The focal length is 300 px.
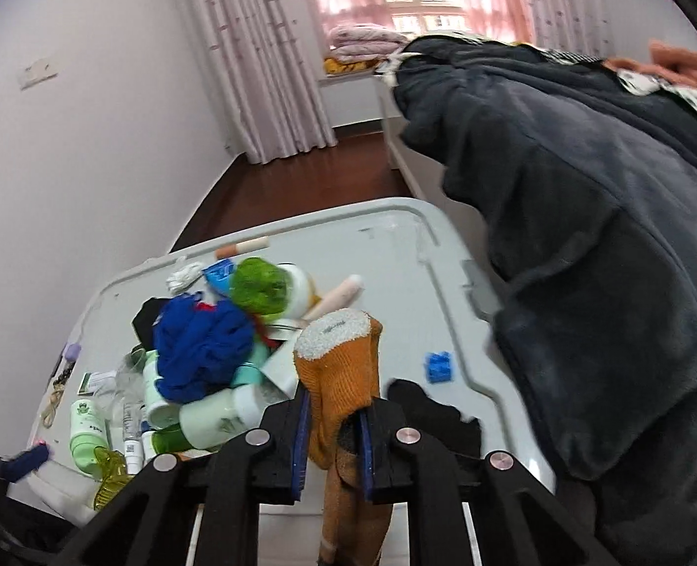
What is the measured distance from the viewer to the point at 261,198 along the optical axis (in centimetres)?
147.0

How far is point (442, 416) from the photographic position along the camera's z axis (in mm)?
169

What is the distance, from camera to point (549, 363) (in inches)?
7.09

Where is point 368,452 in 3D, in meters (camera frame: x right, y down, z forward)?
(0.006, 0.046, 0.074)

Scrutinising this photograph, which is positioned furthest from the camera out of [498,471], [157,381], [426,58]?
[426,58]

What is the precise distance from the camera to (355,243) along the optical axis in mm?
379

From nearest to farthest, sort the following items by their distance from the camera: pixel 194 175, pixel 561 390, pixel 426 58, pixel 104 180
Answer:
pixel 561 390
pixel 426 58
pixel 104 180
pixel 194 175

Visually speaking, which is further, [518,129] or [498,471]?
[518,129]

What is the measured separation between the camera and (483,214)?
1.141ft

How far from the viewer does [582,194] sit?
160 millimetres

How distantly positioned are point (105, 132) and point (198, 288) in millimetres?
908

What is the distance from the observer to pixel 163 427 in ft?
0.699

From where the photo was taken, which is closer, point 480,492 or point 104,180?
point 480,492

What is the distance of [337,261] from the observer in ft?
1.187

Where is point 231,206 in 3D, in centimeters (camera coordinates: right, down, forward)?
(-61.5, -41.6, 149.4)

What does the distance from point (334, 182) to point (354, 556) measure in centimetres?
147.0

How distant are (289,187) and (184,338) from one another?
140.4cm

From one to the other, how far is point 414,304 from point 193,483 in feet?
0.841

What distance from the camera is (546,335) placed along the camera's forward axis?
0.188m

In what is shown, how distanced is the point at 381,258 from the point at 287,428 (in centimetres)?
28.2

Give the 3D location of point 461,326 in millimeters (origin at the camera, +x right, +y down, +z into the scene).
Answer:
(99, 37, 251)

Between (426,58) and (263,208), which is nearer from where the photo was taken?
(426,58)

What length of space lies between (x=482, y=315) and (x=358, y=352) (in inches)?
7.27
